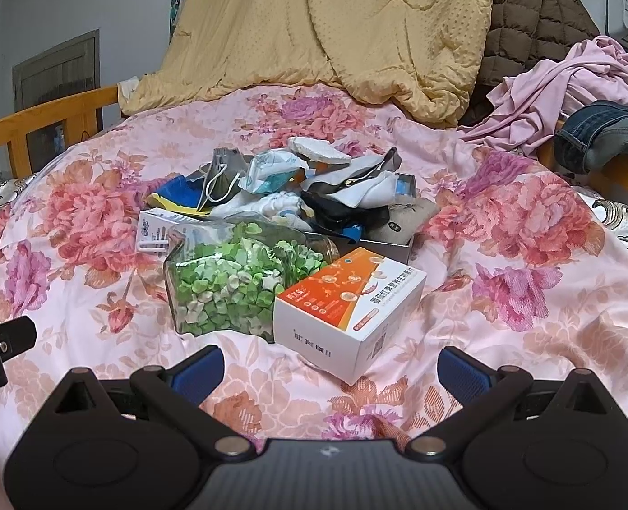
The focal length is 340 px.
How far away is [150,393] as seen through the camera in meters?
0.071

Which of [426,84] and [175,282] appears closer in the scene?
[175,282]

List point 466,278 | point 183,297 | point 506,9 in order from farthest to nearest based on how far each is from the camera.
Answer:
1. point 506,9
2. point 466,278
3. point 183,297

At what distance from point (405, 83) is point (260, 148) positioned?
41.6 cm

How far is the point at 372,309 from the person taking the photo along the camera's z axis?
0.238 metres

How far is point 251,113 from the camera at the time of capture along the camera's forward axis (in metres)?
0.806

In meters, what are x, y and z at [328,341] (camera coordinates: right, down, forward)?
(0.009, 0.059, 0.224)

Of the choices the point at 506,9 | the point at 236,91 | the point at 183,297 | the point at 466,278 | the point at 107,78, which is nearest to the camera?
the point at 183,297

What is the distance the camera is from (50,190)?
37.8 cm

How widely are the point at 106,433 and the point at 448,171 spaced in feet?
2.062

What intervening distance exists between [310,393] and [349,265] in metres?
0.119

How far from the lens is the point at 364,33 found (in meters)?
0.908

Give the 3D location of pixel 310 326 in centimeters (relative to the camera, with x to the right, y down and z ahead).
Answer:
(-0.3, 5.0, 23.0)

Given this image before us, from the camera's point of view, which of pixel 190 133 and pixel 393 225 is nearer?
pixel 393 225

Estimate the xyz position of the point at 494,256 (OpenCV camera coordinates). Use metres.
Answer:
(0.209, 0.000, 0.350)

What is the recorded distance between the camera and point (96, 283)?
0.892ft

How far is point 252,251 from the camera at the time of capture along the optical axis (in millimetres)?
304

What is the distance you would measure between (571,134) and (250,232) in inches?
18.26

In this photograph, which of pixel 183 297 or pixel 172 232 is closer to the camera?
pixel 183 297

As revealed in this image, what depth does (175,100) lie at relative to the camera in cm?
85.6

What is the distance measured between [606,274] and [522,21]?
31.15 inches

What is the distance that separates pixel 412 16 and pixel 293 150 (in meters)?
0.892

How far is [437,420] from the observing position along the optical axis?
0.599 ft
